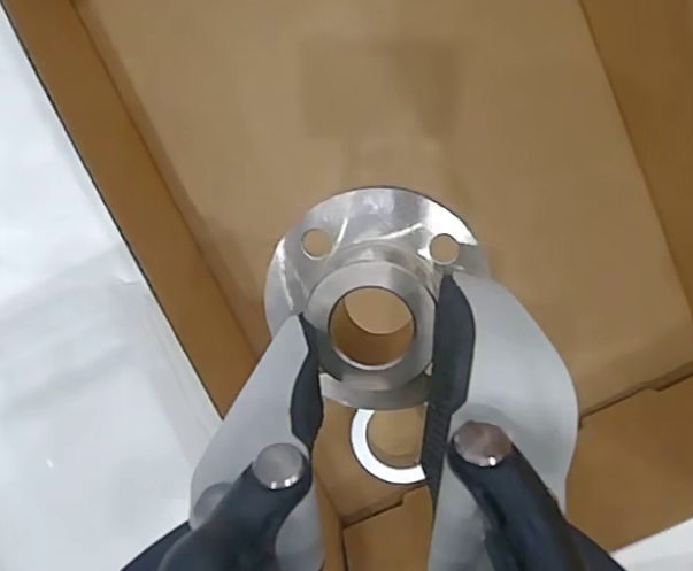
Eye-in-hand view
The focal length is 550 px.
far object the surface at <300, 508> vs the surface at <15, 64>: surface at <15, 64>
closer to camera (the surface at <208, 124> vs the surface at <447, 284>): surface at <447, 284>
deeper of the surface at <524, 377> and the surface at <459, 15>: surface at <459, 15>
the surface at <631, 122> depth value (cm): 22.8
